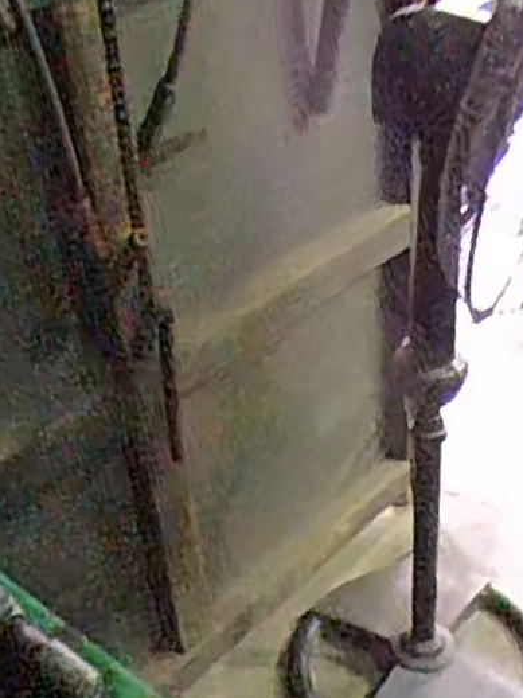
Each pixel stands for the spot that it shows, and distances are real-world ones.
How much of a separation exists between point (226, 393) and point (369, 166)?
39.1cm

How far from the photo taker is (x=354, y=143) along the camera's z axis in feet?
4.22

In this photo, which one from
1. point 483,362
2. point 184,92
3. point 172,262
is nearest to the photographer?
point 184,92

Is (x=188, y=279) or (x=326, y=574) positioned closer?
(x=188, y=279)

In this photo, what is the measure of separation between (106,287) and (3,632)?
0.52 m

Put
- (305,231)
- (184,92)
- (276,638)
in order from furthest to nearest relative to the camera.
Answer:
(276,638)
(305,231)
(184,92)

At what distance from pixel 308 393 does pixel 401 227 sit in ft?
1.02

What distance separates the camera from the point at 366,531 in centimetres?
178.6

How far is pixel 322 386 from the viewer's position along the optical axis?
1.59 m

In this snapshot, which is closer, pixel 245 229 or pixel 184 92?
pixel 184 92

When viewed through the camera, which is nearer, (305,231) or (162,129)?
(162,129)

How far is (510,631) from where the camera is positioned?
153.7 centimetres

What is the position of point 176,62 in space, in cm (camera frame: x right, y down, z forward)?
(-7.2, -24.3, 82.2)

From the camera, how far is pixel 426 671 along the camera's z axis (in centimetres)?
147.2

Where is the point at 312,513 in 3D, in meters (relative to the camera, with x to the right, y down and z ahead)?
(0.092, 0.296, 1.693)

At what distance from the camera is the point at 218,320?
129.6cm

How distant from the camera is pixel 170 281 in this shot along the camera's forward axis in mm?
1149

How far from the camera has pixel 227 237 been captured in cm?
116.8

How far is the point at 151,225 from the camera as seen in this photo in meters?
1.01

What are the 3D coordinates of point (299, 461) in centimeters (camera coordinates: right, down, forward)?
(6.5, 19.6, 163.2)

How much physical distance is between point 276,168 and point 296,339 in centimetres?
37.7

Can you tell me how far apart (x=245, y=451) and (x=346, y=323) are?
264 millimetres

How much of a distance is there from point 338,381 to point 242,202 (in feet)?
1.84
